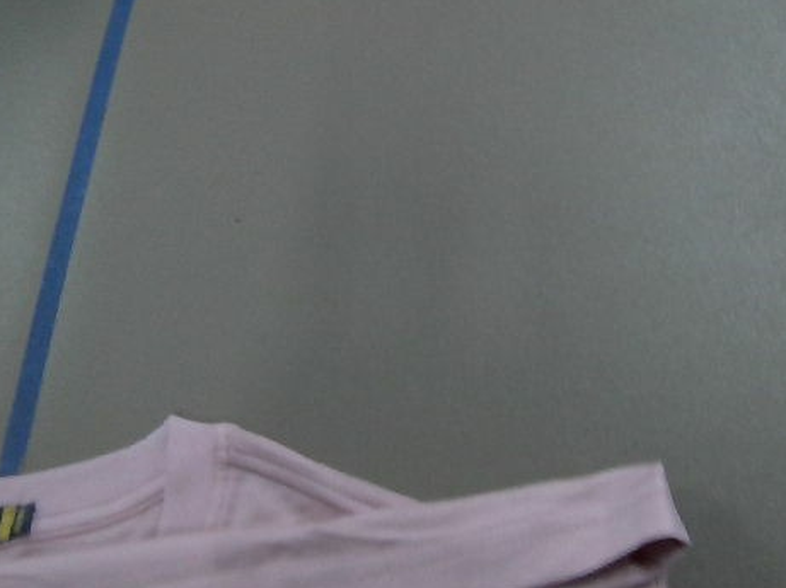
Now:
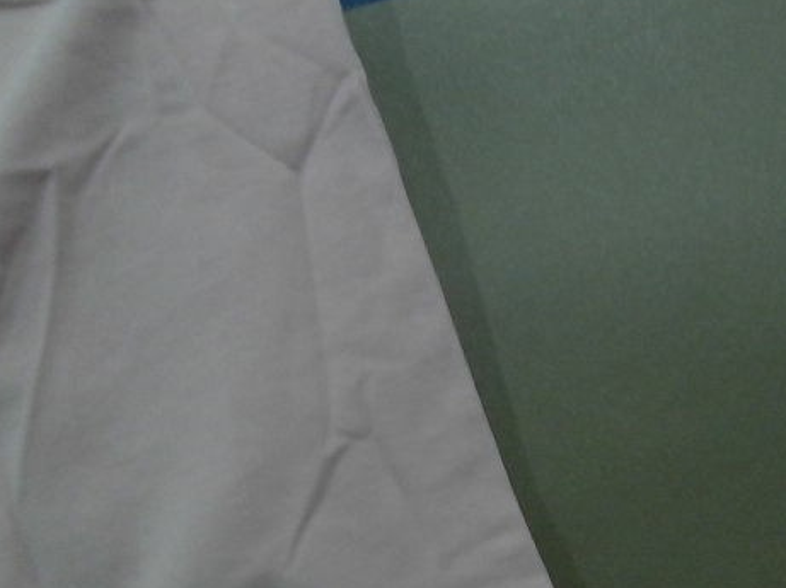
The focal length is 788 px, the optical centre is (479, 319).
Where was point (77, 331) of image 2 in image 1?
out of view
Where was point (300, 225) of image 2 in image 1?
out of view
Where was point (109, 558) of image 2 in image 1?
out of view
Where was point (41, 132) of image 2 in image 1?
out of view
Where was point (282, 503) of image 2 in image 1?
out of view
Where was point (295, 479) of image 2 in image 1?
out of view
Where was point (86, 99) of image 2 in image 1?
out of view
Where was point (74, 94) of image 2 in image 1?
out of view
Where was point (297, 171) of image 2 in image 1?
out of view
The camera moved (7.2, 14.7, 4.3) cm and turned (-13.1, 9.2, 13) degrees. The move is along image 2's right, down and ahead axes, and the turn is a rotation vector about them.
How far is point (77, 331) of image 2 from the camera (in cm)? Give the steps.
Match in image 1: out of view, so can't triangulate
Estimated depth: about 18.5 cm
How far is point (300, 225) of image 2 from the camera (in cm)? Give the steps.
Match in image 1: out of view, so can't triangulate
Estimated depth: about 18.4 cm
